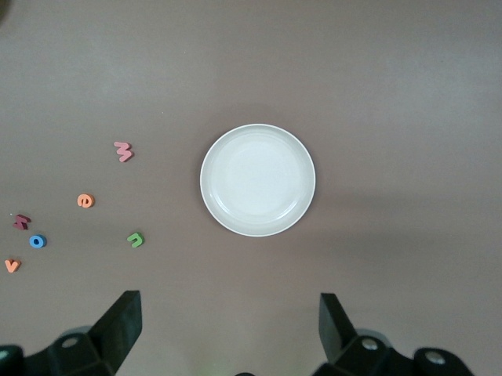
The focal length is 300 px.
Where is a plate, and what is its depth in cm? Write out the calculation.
Pixel: (256, 171)
Opposite edges: (200, 180), (314, 180)
Apparent size = 314 - 200 = 114 px
Real size ≈ 19.8 cm
Depth = focal length * real size / apparent size = 300 * 19.8 / 114 = 52.1 cm
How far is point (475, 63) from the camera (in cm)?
50.8
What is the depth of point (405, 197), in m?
0.555
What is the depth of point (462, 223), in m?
0.565
